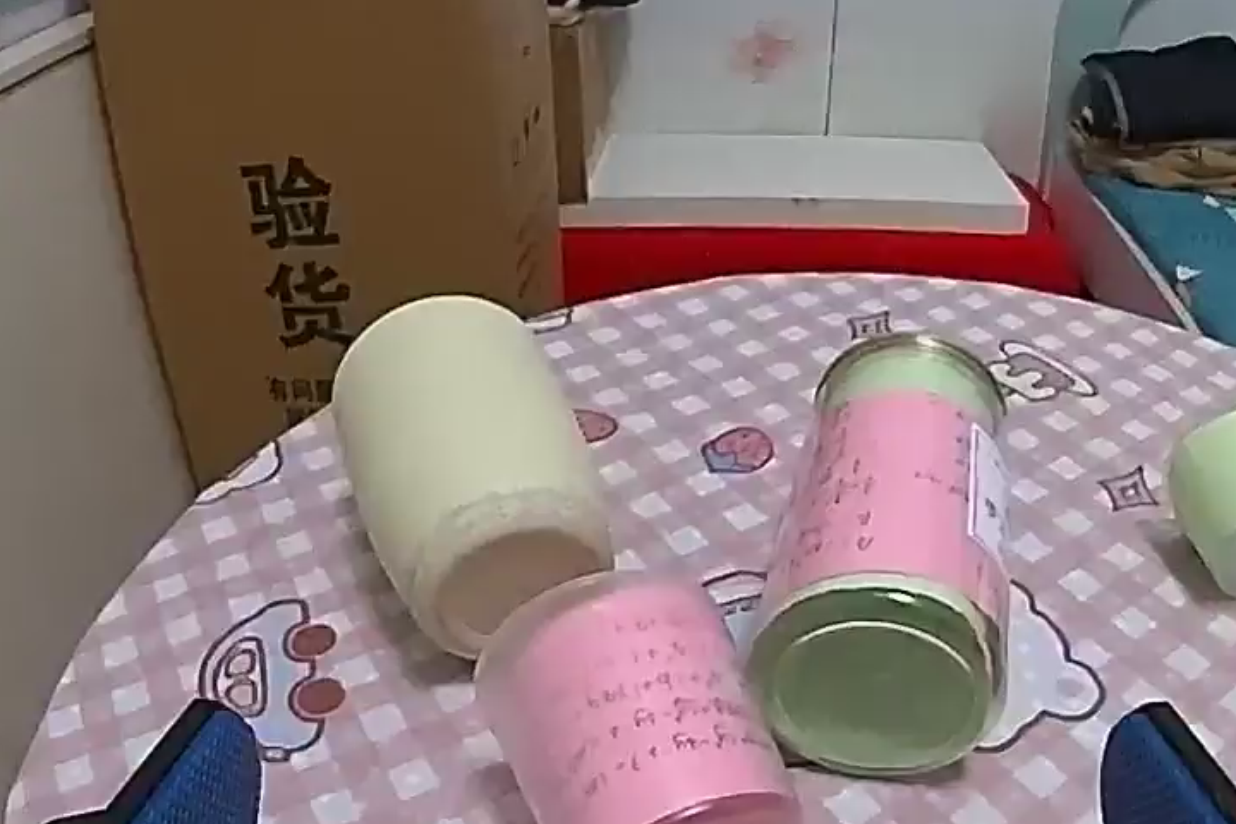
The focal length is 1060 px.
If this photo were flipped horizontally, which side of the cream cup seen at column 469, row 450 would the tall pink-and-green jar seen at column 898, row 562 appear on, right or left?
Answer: left
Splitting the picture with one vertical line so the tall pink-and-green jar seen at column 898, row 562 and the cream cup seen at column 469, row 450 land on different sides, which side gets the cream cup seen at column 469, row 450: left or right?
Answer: left
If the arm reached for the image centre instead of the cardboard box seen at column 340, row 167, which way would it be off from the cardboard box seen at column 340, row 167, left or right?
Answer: right
